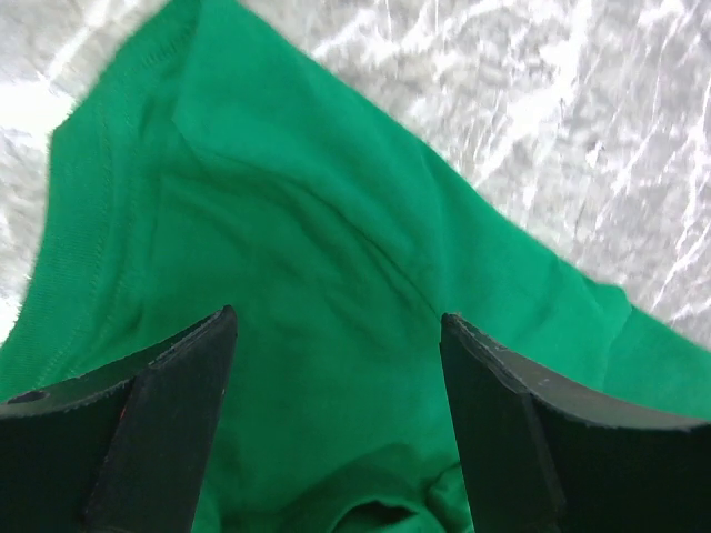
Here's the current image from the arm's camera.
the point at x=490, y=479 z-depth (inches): 3.8
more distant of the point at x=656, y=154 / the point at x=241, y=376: point at x=656, y=154
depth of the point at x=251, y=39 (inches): 5.6
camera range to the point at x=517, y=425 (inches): 3.2
